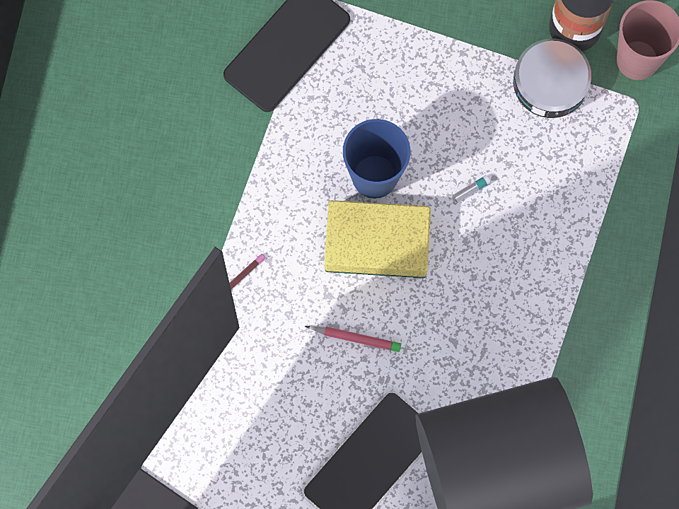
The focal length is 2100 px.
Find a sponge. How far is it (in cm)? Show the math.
Pixel: (377, 239)
Opposite edges: (326, 235), (429, 242)
Size in pixels = √((429 - 326)² + (242 - 235)²) = 103 px
Physical size ≈ 11.2 cm
Depth = focal length · physical size / size in pixels = 2100 · 11.2 / 103 = 228.3 cm
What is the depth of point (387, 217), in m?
2.292
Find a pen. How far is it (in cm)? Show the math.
Pixel: (357, 338)
Opposite edges: (305, 326), (399, 347)
Size in pixels = √((399 - 305)² + (347 - 326)²) = 96 px
Physical size ≈ 10.6 cm
Depth = focal length · physical size / size in pixels = 2100 · 10.6 / 96 = 231.9 cm
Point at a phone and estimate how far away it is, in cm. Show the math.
Pixel: (368, 459)
Opposite edges: (344, 439), (395, 484)
Size in pixels = √((395 - 344)² + (484 - 439)²) = 68 px
Physical size ≈ 7.3 cm
Depth = focal length · physical size / size in pixels = 2100 · 7.3 / 68 = 225.4 cm
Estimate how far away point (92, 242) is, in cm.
232.5
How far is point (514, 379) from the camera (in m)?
2.290
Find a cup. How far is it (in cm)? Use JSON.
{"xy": [646, 38], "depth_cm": 236.4}
